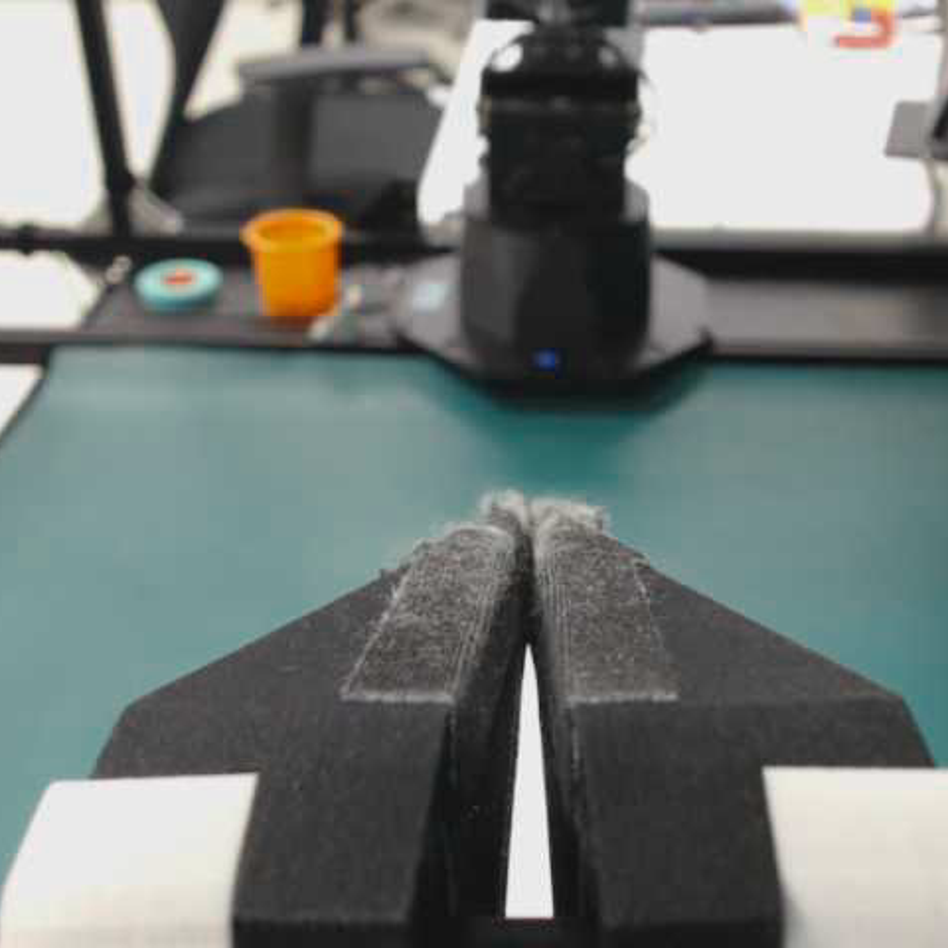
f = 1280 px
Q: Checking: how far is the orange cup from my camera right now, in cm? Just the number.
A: 80.1
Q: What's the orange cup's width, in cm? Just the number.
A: 5.6
